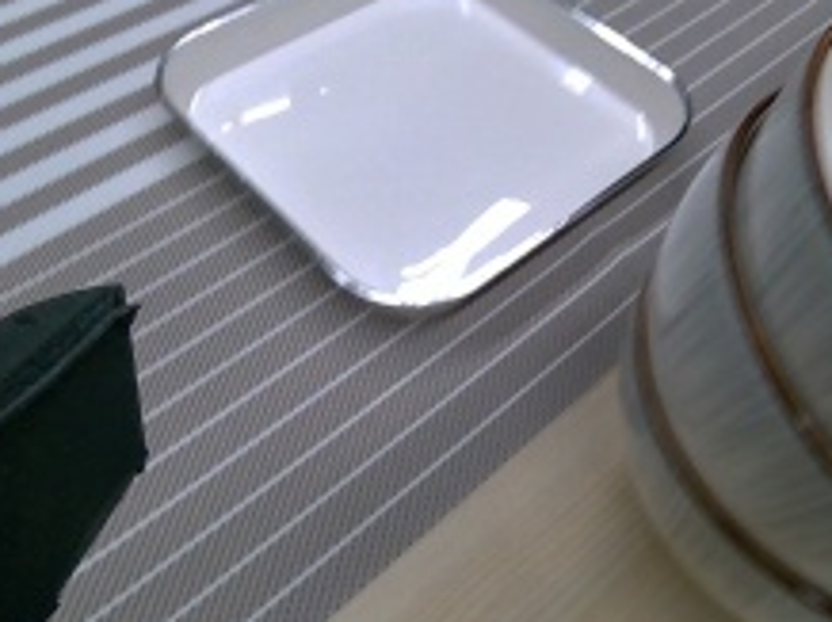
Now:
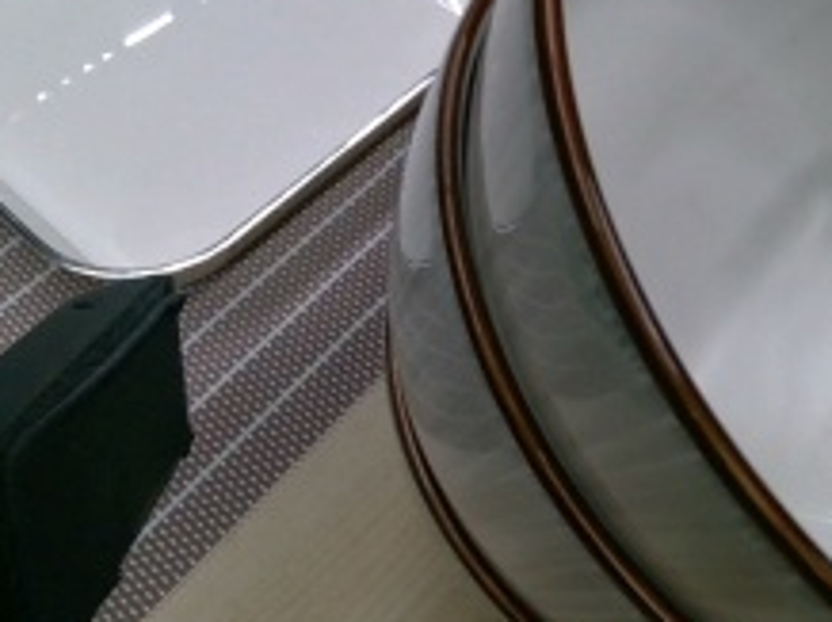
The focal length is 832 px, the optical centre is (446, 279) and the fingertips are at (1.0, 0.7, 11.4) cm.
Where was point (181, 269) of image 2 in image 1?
[437, 300]
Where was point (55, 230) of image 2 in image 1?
[337, 264]
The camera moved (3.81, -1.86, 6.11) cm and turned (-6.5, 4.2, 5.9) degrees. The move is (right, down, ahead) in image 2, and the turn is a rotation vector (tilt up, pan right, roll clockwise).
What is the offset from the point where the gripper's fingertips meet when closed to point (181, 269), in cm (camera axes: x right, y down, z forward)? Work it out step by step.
In image 1: (437, 300)
Lens distortion: small
Without the rotation = (437, 300) rotated by (6.5, -4.2, -5.9) degrees = (373, 209)
Parallax in x = 373 - 181 = 192 px
Pixels from centre = 373 - 446 = -73 px
Depth = (focal length · move right - pixels from centre · move ahead) / parallax = (832 · 3.81 - (-73) · 6.11) / 192 = (3169.92 - (-446.03)) / 192 = 3615.95 / 192 = 18.8 cm
Right of the camera = (x - centre x) · depth / focal length = (181 - 446) · 18.8 / 832 = -6.0 cm
Down from the camera = (y - centre y) · depth / focal length = (269 - 279) · 18.8 / 832 = -0.2 cm
Offset = (right, down, depth) - fingertips = (-6.0, -0.2, 18.8) - (1.0, 0.7, 11.4) = (-7.0, -0.9, 7.4) cm
Would the fingertips close on that exact spot? no
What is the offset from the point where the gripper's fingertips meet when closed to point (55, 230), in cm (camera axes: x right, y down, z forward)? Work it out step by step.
In image 1: (337, 264)
Lens distortion: small
Without the rotation = (337, 264) rotated by (6.5, -4.2, -5.9) degrees = (267, 183)
Parallax in x = 267 - 55 = 212 px
Pixels from centre = 267 - 446 = -179 px
Depth = (focal length · move right - pixels from centre · move ahead) / parallax = (832 · 3.81 - (-179) · 6.11) / 212 = (3169.92 - (-1093.69)) / 212 = 4263.61 / 212 = 20.1 cm
Right of the camera = (x - centre x) · depth / focal length = (55 - 446) · 20.1 / 832 = -9.4 cm
Down from the camera = (y - centre y) · depth / focal length = (230 - 279) · 20.1 / 832 = -1.2 cm
Offset = (right, down, depth) - fingertips = (-9.4, -1.2, 20.1) - (1.0, 0.7, 11.4) = (-10.4, -1.9, 8.7) cm
Would the fingertips close on that exact spot? no
